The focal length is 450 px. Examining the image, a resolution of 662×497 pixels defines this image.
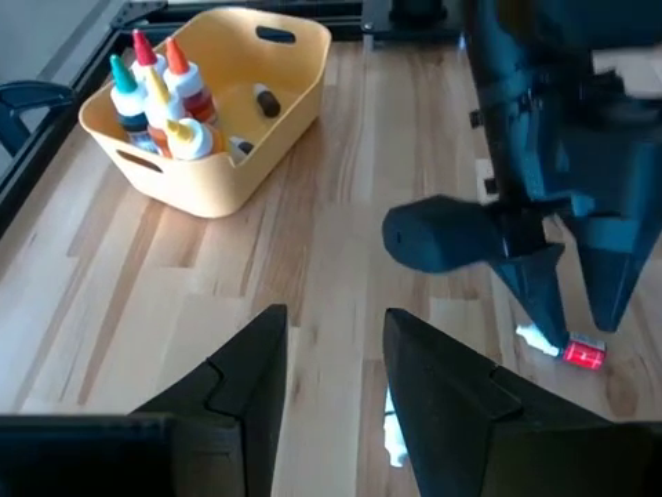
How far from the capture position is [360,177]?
397 mm

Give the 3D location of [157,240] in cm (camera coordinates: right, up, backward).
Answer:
(-14.4, 0.6, -36.4)

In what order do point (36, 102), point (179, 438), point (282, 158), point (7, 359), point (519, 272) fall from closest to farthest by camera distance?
point (179, 438), point (519, 272), point (7, 359), point (282, 158), point (36, 102)

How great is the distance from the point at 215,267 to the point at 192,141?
9.8cm

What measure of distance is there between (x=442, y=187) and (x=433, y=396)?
327 millimetres

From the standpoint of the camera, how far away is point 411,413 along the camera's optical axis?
87mm

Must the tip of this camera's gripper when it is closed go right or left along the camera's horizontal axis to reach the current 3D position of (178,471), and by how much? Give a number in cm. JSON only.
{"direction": "left", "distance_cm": 1.6}

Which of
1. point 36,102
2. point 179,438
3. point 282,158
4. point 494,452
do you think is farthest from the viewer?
point 36,102

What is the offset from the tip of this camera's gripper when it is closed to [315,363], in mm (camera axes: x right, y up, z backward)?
(-14, -56, -184)

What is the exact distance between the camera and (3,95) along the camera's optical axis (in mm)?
438

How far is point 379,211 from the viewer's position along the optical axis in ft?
1.22

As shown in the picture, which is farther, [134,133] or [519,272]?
[134,133]

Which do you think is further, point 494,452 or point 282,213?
point 282,213

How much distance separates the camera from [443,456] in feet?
0.24

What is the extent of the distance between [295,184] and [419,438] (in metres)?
0.33

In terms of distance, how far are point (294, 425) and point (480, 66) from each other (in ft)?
0.75

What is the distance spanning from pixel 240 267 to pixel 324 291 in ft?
0.23

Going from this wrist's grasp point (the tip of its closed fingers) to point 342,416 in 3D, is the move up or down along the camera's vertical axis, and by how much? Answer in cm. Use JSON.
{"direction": "down", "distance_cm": 8.2}

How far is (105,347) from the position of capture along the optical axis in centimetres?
30.7

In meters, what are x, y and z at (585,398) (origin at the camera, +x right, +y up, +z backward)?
(0.151, -0.089, -0.273)

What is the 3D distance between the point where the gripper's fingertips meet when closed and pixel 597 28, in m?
0.15

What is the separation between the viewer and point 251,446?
0.212 feet

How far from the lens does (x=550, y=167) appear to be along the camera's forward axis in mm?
220

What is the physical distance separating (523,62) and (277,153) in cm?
22.0

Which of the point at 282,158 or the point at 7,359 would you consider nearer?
the point at 7,359

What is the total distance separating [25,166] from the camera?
1.338 feet

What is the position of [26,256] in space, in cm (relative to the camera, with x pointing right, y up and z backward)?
(-25.8, -0.6, -36.1)
